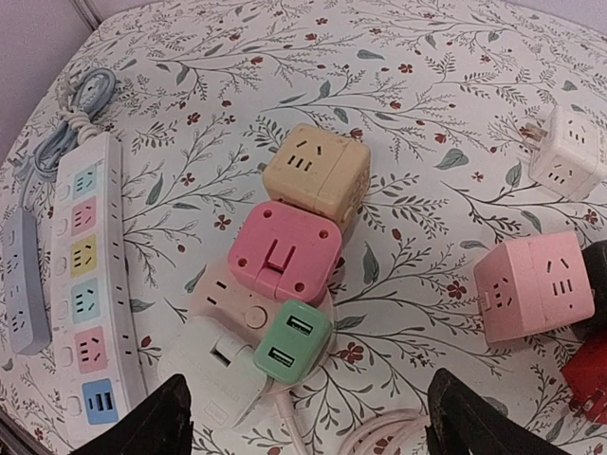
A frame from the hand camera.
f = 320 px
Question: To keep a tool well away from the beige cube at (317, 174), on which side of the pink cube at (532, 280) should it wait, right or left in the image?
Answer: right

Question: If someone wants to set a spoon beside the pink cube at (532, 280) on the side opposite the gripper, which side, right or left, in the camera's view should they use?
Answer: right

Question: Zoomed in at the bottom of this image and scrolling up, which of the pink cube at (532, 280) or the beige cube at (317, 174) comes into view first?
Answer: the pink cube

